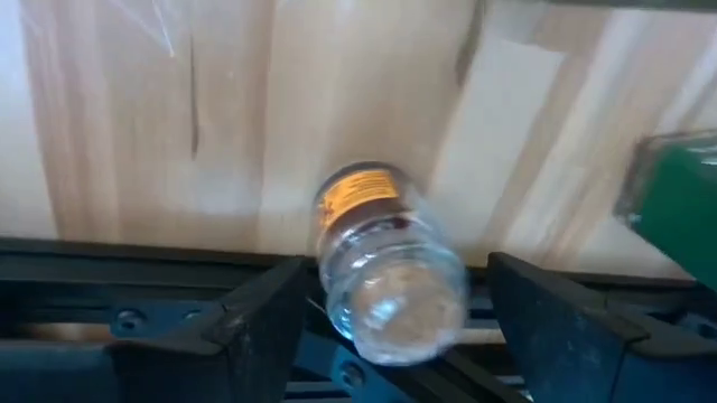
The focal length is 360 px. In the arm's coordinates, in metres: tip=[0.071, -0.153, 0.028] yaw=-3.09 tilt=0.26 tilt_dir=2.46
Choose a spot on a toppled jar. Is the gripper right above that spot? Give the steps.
Toppled jar: pixel (392, 269)
Going straight down, the gripper lands at: (394, 267)
Offset right in the image ≈ -0.004 m
Offset up in the image ≈ 0.005 m
Image right, in the arm's axes = (cos(yaw), sin(yaw)) = (cos(-3.09), sin(-3.09)) = (-0.999, -0.052)
Image up, in the arm's axes = (-sin(yaw), cos(yaw)) = (0.052, -0.999)
Move = offset right × image right + offset up × image up = -0.004 × (-0.999, -0.052) + 0.005 × (0.052, -0.999) = (0.004, -0.005) m
New position = tip + move = (0.071, -0.153) + (0.004, -0.005) = (0.075, -0.158) m
Length of the move = √(0.004² + (-0.005)²) = 0.006 m
Lined up (within 0.02 m)? 0.006 < 0.02, so yes
